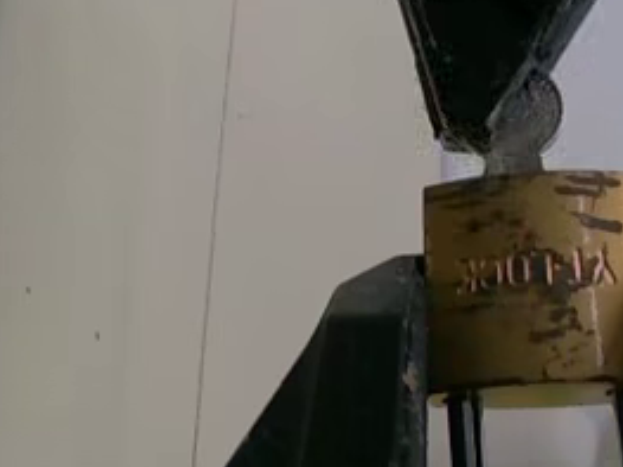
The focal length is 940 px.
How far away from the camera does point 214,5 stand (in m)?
0.361

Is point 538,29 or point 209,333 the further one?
point 209,333

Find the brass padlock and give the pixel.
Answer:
(536,278)

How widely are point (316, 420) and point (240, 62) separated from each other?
315 millimetres

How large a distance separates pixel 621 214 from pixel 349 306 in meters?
0.030

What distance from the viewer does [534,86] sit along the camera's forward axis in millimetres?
100

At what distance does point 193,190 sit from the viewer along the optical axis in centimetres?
33.3

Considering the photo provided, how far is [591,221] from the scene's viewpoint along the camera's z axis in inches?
3.60

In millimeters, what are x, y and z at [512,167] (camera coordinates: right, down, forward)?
(22, -7, 101)

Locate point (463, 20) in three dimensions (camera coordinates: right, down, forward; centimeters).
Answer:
(1.6, -2.3, 9.7)

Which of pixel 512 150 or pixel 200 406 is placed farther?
pixel 200 406

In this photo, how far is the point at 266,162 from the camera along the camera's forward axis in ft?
1.254

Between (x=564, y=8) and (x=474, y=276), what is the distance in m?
0.030

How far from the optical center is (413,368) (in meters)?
0.079

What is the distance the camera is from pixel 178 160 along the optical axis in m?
0.327

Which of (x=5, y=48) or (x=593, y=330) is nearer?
(x=593, y=330)

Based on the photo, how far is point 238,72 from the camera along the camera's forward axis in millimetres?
371
